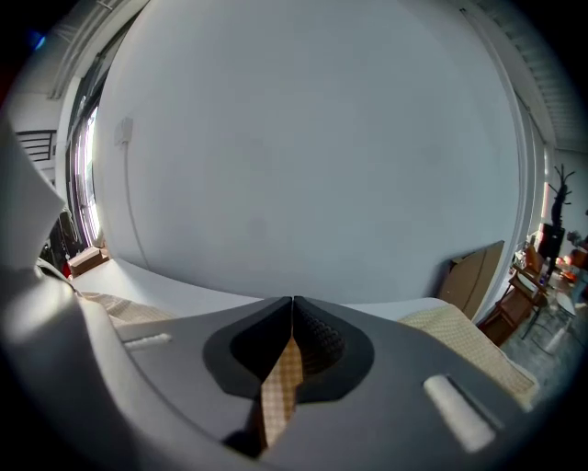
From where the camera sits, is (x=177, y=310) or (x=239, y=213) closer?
(x=177, y=310)

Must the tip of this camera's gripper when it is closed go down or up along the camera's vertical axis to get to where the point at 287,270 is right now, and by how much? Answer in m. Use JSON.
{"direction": "down", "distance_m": 0.043}

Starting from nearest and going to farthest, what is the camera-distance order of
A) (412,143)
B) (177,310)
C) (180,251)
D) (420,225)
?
(177,310) → (412,143) → (420,225) → (180,251)

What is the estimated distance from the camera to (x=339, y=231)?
29.6 cm

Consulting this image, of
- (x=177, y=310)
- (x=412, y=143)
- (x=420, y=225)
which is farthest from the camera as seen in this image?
(x=420, y=225)

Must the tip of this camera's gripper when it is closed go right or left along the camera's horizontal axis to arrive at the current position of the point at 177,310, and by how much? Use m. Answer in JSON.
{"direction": "left", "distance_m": 0.204}

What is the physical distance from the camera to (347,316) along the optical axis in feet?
0.242

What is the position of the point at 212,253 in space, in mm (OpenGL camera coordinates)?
(-215, -58, -327)

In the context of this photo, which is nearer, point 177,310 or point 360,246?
point 177,310

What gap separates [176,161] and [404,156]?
546 millimetres

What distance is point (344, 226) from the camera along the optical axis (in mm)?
293

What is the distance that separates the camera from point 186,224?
12.21 inches

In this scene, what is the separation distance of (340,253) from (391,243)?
135 mm

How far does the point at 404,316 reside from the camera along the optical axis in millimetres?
151

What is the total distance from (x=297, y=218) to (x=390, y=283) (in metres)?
0.315

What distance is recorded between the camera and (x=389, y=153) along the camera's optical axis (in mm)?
242

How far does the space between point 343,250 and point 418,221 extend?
0.213 meters

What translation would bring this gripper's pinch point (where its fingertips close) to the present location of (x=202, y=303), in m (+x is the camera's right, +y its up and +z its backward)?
(-0.165, -0.080, -0.106)

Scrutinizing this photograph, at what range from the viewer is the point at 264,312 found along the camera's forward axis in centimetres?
8.0

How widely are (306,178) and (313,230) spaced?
0.358 ft

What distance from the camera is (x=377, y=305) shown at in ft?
0.618

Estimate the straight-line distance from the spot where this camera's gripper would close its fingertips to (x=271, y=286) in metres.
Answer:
0.257

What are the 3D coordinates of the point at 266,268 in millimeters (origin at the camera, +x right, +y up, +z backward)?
(-69, -90, -329)

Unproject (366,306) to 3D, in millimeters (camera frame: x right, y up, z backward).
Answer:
(113, -120, -191)

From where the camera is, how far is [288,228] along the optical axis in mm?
299

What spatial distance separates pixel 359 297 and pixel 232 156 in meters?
0.466

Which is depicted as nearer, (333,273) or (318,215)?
(318,215)
